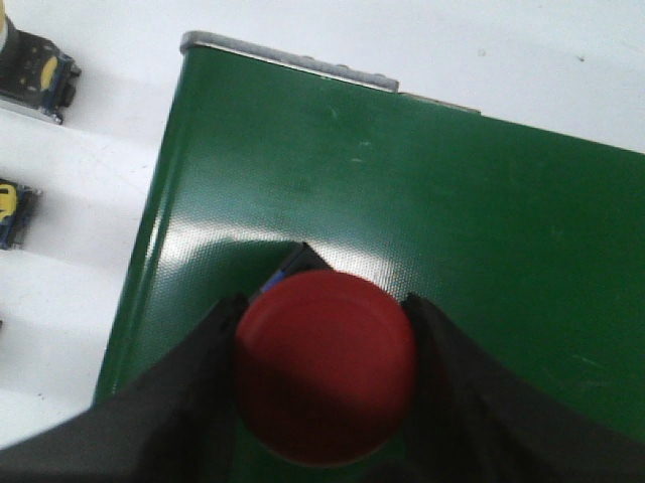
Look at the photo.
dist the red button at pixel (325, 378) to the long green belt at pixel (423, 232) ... 9.5 cm
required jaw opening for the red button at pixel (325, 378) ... 3.8 cm
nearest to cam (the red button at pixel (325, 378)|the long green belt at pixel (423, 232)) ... the red button
